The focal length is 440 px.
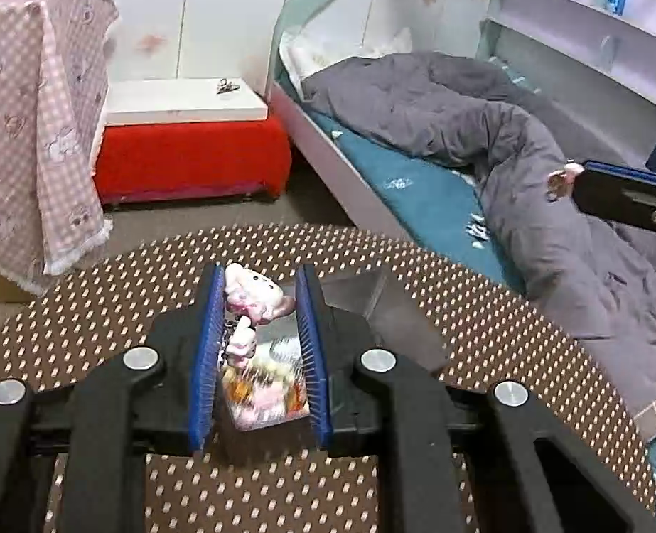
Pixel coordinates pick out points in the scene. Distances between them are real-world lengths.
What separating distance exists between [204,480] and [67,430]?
0.21 m

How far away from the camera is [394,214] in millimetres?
1069

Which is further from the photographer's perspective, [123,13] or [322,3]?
[322,3]

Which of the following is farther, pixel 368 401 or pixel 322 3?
pixel 322 3

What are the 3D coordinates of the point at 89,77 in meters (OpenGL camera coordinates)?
(-0.676, 0.520, -1.028)

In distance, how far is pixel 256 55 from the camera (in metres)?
1.55

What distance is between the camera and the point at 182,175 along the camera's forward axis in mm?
1399

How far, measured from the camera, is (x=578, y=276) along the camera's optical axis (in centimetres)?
74.5

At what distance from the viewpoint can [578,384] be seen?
0.36 metres

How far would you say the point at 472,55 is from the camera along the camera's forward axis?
6.548ft

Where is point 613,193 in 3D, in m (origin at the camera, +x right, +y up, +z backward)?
(0.112, 0.021, -0.144)

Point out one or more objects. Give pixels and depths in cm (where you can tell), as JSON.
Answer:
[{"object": "table", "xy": [115, 340]}, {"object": "pink charm", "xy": [249, 293], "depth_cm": 12.5}, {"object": "box", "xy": [389, 308], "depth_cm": 32.9}]

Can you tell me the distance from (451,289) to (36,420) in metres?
0.41

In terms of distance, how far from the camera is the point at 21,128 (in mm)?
700

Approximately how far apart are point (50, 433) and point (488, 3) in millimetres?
2364

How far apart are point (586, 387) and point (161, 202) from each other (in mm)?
1469

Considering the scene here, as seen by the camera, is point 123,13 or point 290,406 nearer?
point 290,406

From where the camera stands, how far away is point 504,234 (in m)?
0.95
